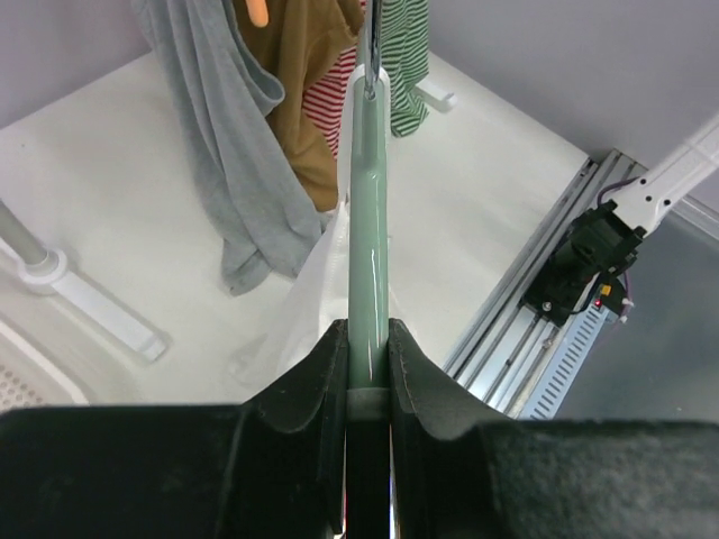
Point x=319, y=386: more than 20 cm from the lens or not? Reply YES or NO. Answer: NO
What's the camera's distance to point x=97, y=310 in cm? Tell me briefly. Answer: Somewhere near 52.4 cm.
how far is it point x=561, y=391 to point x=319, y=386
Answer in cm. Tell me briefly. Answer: Somewhere around 58.9 cm.
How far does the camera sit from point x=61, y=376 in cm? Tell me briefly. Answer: Around 49.9 cm.
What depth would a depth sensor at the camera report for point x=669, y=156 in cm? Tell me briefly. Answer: 50.1 cm.
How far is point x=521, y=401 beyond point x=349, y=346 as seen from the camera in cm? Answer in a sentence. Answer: Point x=521, y=401 is 45.4 cm farther back.
